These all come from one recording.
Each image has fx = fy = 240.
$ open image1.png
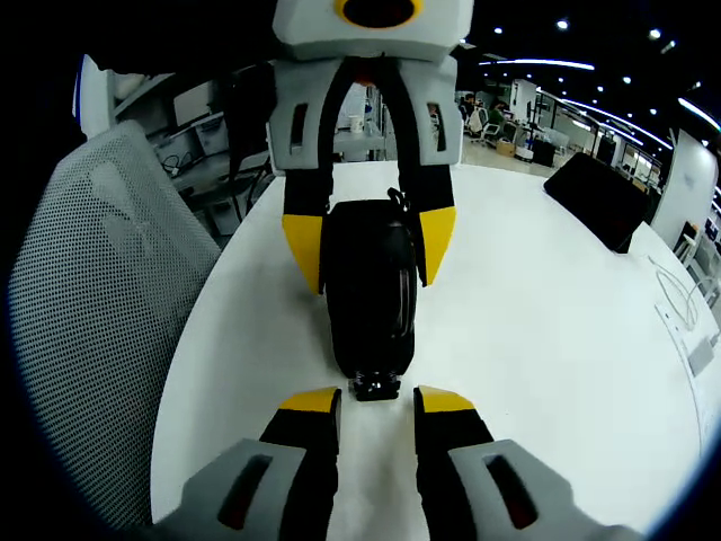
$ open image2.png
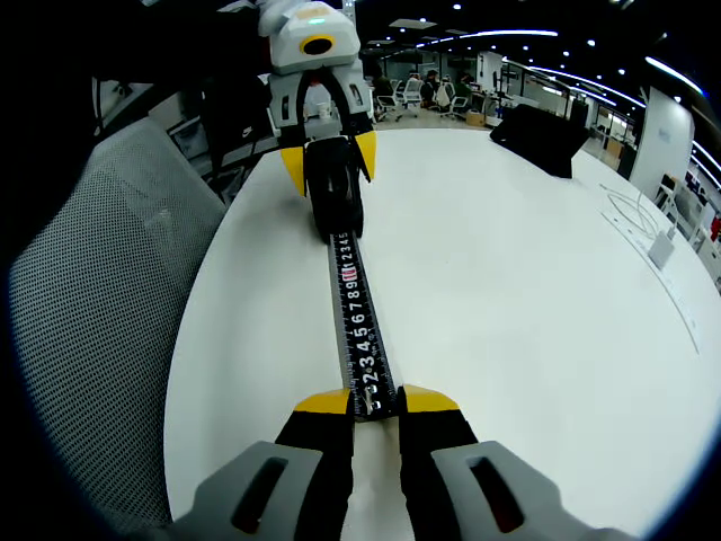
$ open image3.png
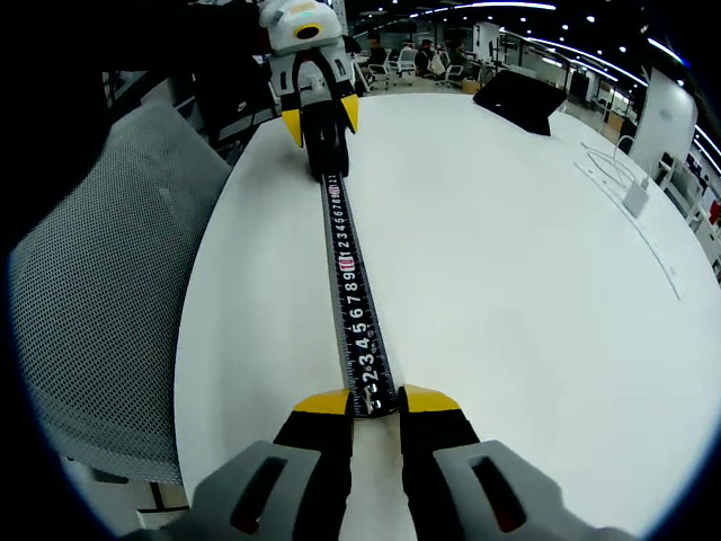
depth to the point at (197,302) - 17.4 centimetres.
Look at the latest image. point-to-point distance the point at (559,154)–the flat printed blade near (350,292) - 44.7 centimetres.
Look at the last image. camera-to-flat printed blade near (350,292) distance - 15.6 centimetres.
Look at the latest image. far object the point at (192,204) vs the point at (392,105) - The point at (392,105).
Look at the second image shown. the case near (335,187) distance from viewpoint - 18.2 centimetres.
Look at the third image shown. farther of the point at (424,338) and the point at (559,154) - The point at (559,154).
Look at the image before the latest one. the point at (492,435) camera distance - 9.9 centimetres.
